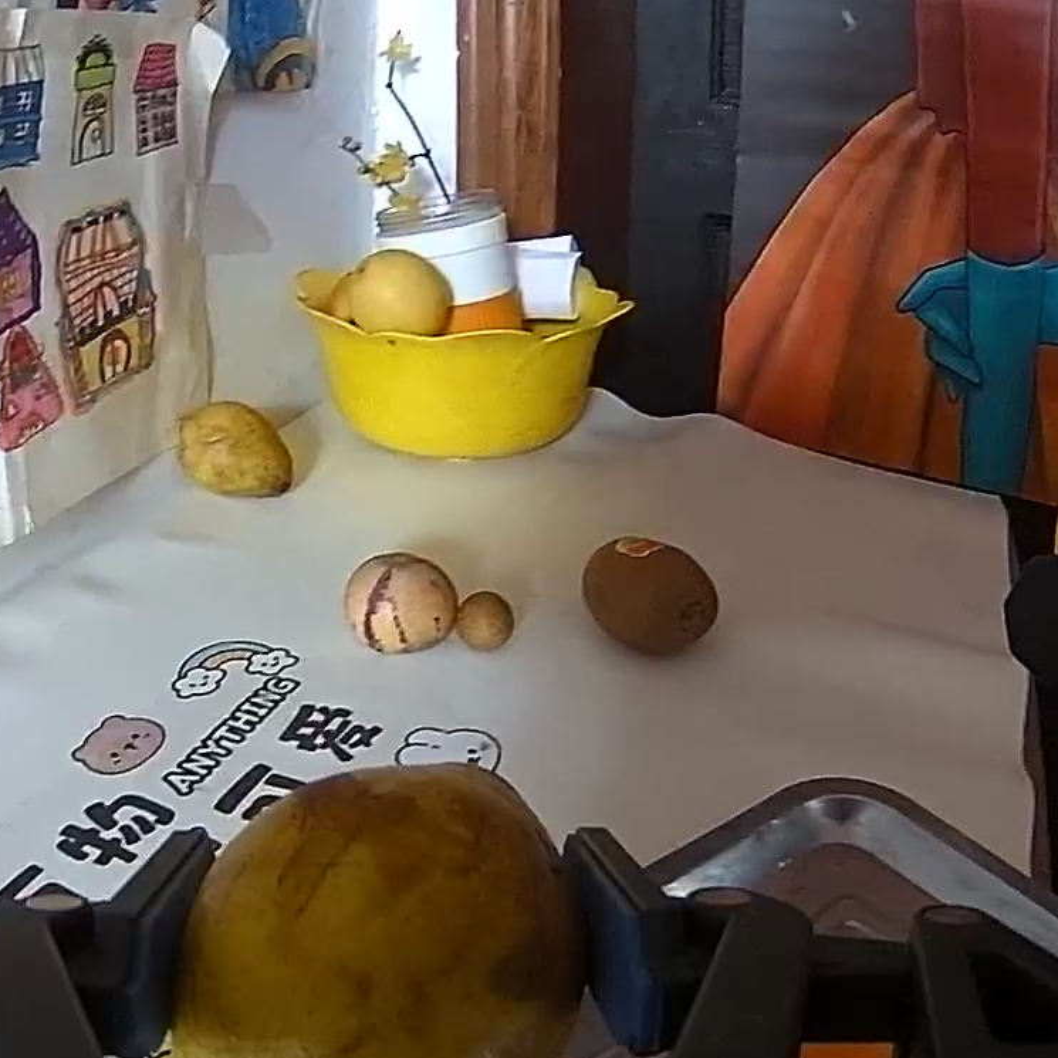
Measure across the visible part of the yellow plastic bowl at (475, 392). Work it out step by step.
True span ≈ 16.9 cm
Edge pixels: (324, 362), (591, 370)
Span in the image = √((591 - 324)² + (370 - 362)²) = 267 px
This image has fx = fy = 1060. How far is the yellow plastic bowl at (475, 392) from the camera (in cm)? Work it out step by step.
Depth = focal length × true span / span in the image = 1060 × 16.9 / 267 = 67.1 cm
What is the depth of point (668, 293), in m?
0.93
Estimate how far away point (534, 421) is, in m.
0.66
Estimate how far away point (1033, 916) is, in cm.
29.9
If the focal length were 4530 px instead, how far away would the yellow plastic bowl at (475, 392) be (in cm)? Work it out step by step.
Depth = focal length × true span / span in the image = 4530 × 16.9 / 267 = 286.7 cm
